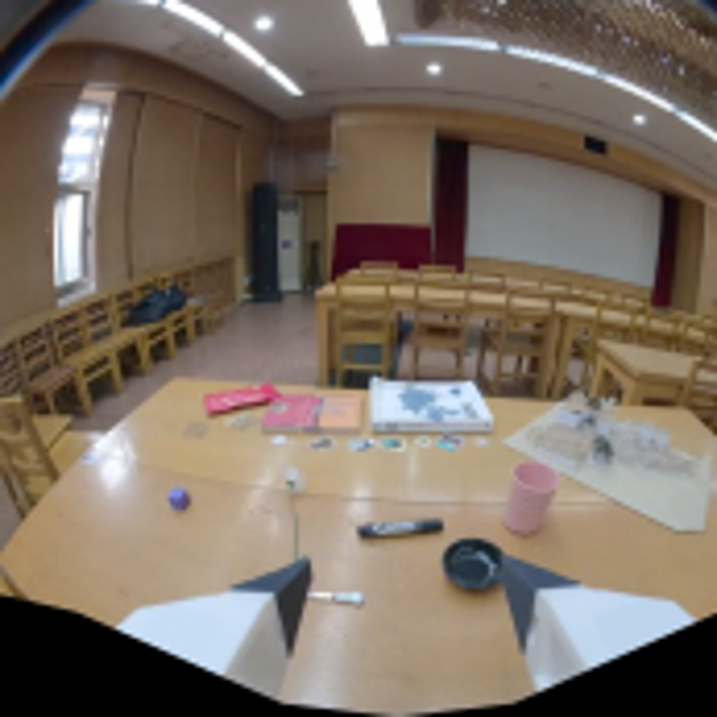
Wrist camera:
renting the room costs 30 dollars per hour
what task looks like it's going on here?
a gripper seems to be getting ready to handle small items on a wooden table.
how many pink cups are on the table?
just one
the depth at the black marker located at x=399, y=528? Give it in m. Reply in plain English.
It's 0.510m away.
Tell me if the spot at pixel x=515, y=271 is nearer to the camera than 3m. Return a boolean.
false
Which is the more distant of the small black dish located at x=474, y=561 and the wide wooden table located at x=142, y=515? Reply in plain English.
The wide wooden table sits farther back.
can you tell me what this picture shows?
it shows a gripper over a wooden table with a cup, a marker, a dark round dish and other bits on it, in a big room with rows of wooden chairs and a large white screen.
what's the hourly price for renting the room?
it costs 30 dollars per hour.
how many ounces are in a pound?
16 ounces
